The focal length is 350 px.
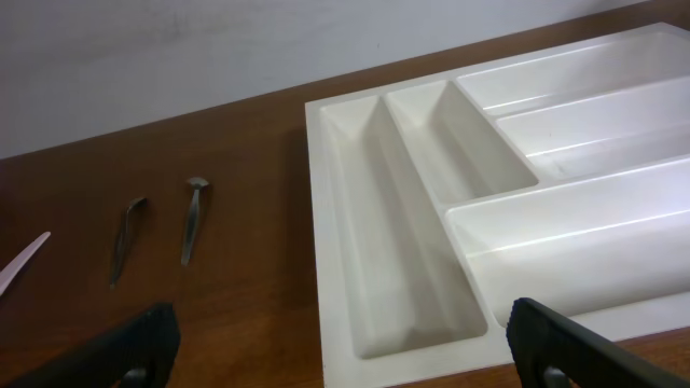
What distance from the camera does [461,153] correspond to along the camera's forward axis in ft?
1.25

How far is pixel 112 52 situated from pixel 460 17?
0.57 metres

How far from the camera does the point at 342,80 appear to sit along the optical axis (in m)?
0.59

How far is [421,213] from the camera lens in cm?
30.5

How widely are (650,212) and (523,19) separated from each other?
1.499 ft

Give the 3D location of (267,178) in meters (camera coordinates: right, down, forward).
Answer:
(-0.092, -0.019, 0.410)

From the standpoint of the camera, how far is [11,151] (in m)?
0.60

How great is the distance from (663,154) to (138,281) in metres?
0.50

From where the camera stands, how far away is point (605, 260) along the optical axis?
261 mm

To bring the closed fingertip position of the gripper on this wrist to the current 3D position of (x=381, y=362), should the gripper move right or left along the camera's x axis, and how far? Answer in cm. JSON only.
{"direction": "right", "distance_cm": 2.1}

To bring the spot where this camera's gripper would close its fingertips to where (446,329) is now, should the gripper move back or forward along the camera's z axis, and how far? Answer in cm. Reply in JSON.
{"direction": "forward", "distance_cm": 14.9}

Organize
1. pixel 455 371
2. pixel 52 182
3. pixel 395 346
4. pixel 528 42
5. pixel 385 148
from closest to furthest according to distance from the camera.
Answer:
pixel 455 371
pixel 395 346
pixel 385 148
pixel 52 182
pixel 528 42

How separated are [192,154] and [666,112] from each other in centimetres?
54.9

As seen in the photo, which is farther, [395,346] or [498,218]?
[498,218]

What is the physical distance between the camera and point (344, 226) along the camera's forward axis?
320 millimetres

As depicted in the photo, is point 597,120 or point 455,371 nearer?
point 455,371

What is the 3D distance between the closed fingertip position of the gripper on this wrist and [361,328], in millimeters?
173

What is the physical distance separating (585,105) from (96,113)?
70.6 cm

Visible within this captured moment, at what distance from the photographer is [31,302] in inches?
13.00

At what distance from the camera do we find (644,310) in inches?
8.10

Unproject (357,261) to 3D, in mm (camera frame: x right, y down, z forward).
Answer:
(9, 58, 305)

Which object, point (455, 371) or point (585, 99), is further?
point (585, 99)

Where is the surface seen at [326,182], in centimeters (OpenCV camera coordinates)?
(-1.9, -1.1, 32.1)

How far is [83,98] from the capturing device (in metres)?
0.57

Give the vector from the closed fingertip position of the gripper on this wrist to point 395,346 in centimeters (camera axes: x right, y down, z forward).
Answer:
(3.5, 7.2, 14.8)

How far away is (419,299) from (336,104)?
0.834 feet

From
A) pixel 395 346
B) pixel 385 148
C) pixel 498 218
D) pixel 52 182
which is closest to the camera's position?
pixel 395 346
